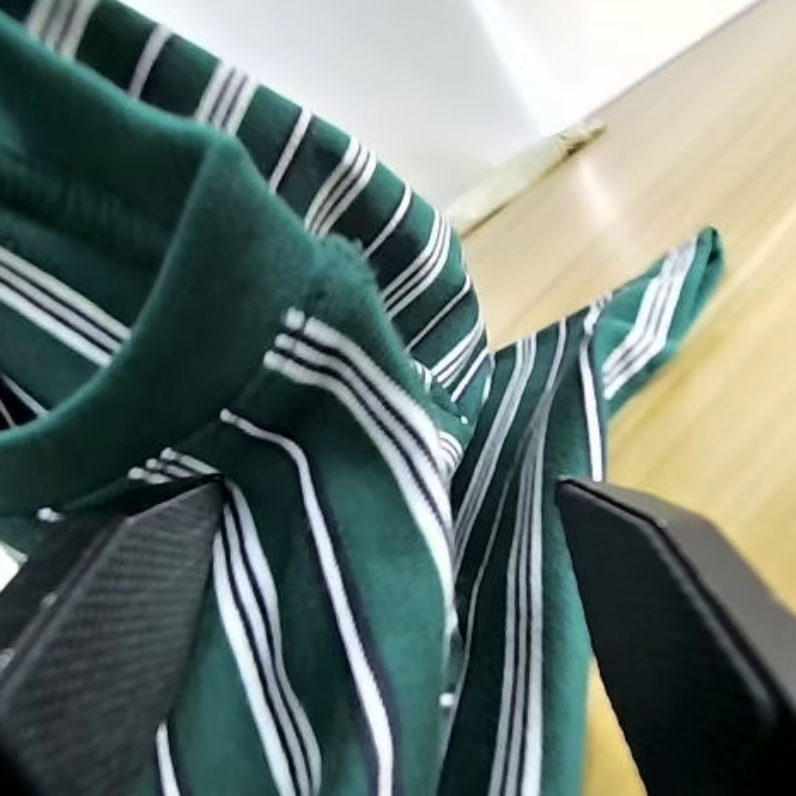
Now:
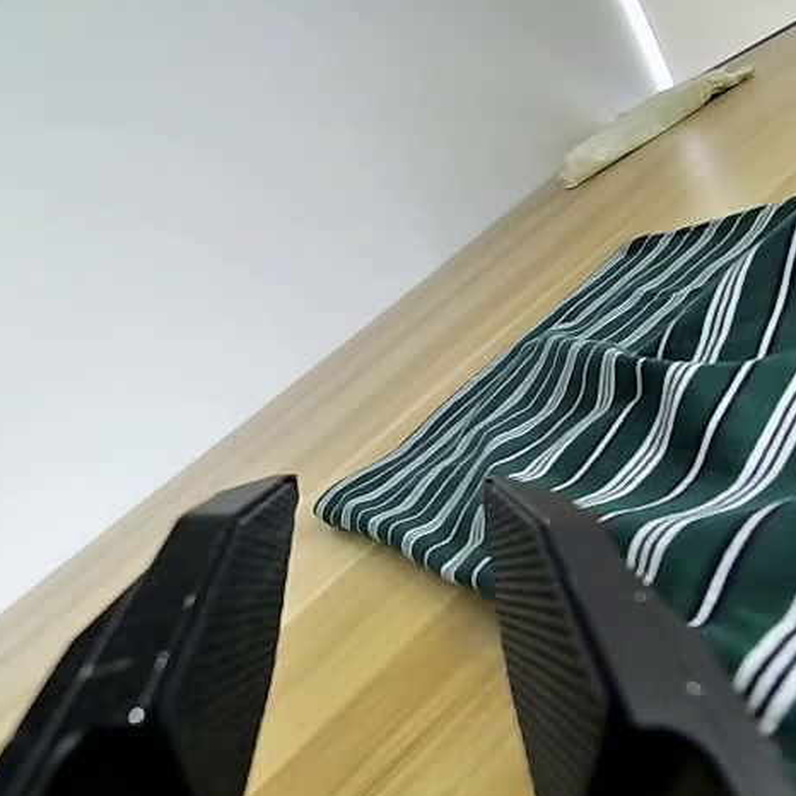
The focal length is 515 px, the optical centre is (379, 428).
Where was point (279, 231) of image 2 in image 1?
hidden
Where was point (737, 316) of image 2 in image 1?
moved
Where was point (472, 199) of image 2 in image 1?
hidden
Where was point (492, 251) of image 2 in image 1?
hidden
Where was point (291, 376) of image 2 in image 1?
hidden
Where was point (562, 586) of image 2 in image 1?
on the gripper
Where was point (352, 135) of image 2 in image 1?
hidden
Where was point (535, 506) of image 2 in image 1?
on the gripper
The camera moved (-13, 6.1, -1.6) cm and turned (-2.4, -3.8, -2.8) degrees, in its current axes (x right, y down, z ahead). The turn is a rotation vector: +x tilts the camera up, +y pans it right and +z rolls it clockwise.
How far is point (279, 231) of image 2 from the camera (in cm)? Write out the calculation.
Same point in image 1: hidden, so can't triangulate
Depth ≈ 65.8 cm
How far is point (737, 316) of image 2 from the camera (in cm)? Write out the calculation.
Same point in image 1: it moved, so can't triangulate
Depth ≈ 21.1 cm
